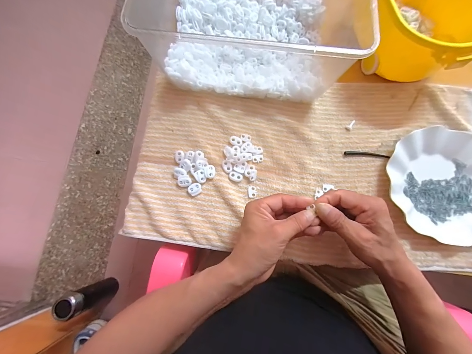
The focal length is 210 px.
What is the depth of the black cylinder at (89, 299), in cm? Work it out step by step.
Edge pixels: (52, 314), (118, 281)
Physical span: about 22.1 cm
Apparent span = sqrt((118 - 52)^2 + (314 - 281)^2) = 74 px
Depth = focal length * physical span / apparent span = 210 * 22.1 / 74 = 62.7 cm
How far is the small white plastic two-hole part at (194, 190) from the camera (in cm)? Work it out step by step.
Edge pixels: (187, 189), (201, 189)
Physical span: about 2.4 cm
Apparent span = 201 - 187 = 14 px
Depth = focal length * physical span / apparent span = 210 * 2.4 / 14 = 36.0 cm
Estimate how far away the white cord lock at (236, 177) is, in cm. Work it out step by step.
Edge pixels: (228, 176), (242, 176)
Physical span: about 2.3 cm
Apparent span = 242 - 228 = 14 px
Depth = focal length * physical span / apparent span = 210 * 2.3 / 14 = 34.5 cm
